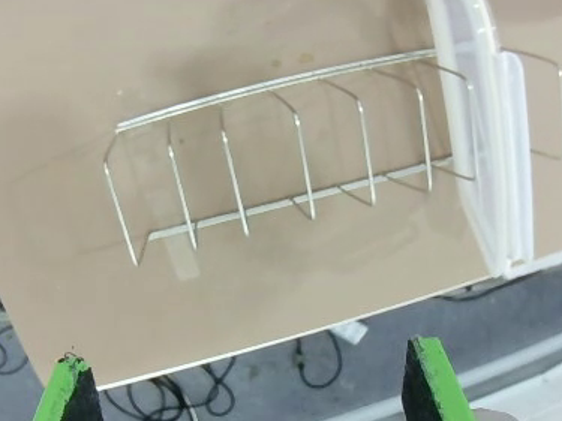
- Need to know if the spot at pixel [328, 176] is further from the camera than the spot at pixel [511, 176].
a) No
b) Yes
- b
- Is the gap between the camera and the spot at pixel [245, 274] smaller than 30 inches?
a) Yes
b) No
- a
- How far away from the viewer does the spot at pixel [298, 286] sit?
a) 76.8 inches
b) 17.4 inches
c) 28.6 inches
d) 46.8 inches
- b
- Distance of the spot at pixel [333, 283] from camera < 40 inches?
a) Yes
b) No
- a
